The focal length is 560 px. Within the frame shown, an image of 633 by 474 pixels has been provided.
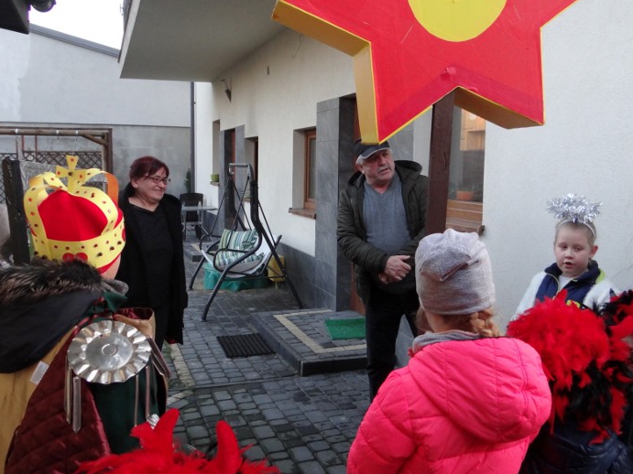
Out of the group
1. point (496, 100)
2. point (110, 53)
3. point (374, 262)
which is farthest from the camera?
point (110, 53)

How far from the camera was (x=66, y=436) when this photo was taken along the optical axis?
1245 millimetres

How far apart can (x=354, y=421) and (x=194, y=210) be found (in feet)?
31.1

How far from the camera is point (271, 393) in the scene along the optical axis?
4251mm

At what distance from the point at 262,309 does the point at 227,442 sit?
220 inches

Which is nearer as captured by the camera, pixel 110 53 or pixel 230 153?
pixel 230 153

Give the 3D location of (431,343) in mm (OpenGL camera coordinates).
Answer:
(288, -268, -1411)

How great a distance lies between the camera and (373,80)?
149 centimetres

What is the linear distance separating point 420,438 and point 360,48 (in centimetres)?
103

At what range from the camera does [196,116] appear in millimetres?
14824

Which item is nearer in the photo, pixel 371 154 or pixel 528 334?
pixel 528 334

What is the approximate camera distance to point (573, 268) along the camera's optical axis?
2.42 metres

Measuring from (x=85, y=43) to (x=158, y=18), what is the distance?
40.8 feet

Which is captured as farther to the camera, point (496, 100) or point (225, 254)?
point (225, 254)

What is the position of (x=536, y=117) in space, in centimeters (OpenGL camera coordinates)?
(67, 36, -168)

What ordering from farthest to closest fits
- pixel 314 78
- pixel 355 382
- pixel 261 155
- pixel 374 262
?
pixel 261 155
pixel 314 78
pixel 355 382
pixel 374 262

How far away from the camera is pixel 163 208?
3.66m

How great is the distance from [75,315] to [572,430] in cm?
139

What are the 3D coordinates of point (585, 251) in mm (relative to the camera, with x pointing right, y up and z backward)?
(1153, -60, -2383)

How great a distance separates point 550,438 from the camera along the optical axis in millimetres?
1617

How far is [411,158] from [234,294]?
3.91 m

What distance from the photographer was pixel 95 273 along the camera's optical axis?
150 centimetres

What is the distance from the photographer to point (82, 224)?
5.29ft
